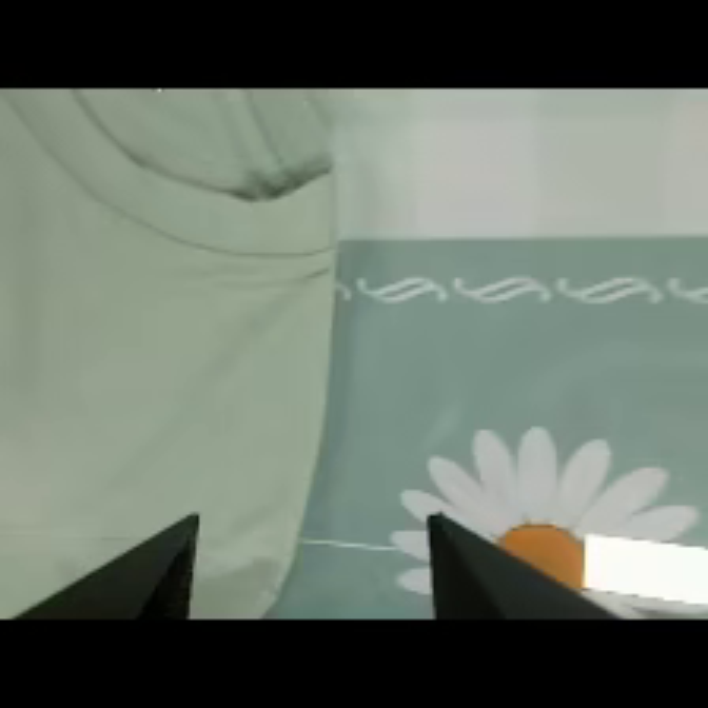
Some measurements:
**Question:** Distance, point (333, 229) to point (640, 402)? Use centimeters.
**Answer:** That's roughly 13.1 centimeters.

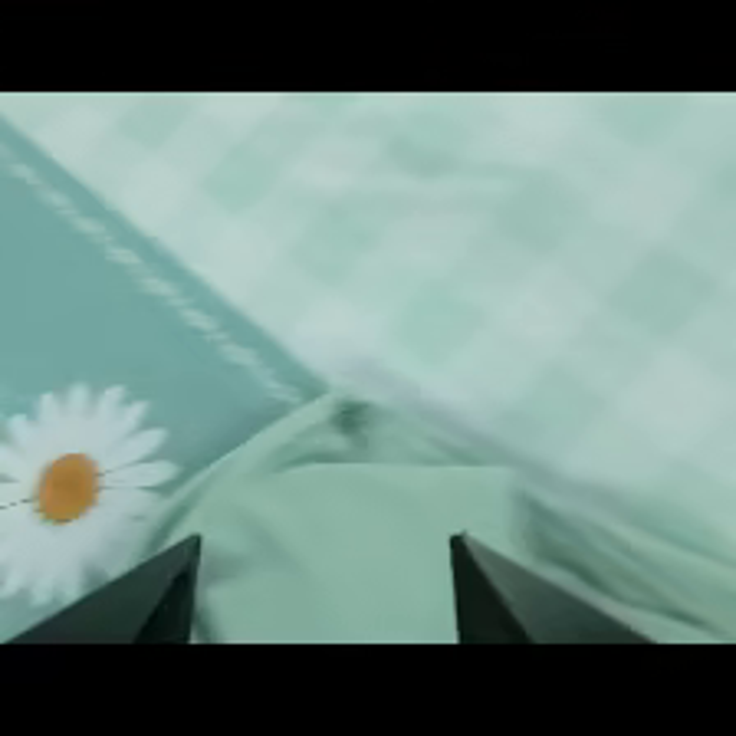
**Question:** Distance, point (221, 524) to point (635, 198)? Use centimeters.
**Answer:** That's roughly 25.6 centimeters.

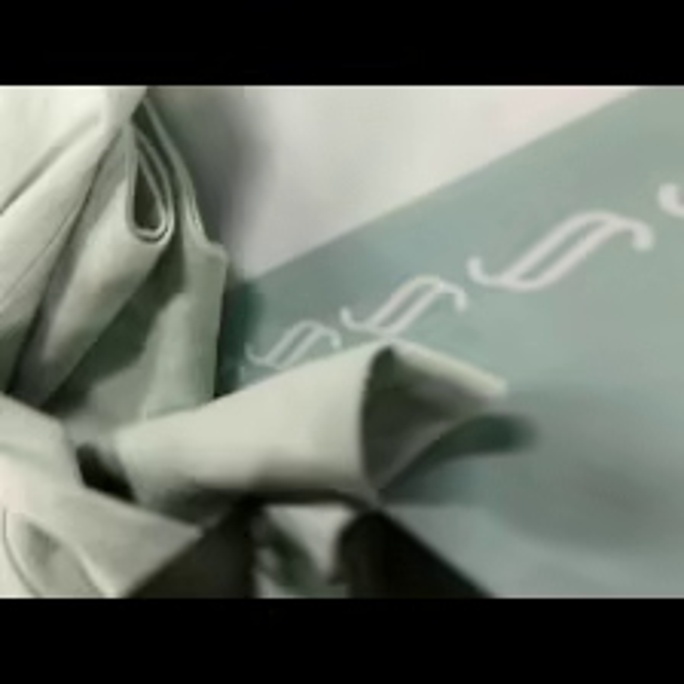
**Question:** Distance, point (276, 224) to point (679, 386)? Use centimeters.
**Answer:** That's roughly 9.3 centimeters.

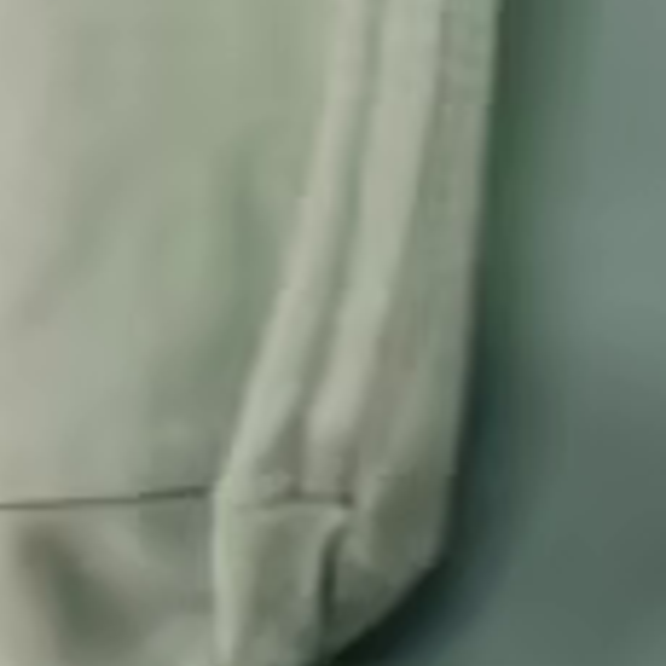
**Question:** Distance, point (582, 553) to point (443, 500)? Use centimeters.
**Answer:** That's roughly 1.7 centimeters.

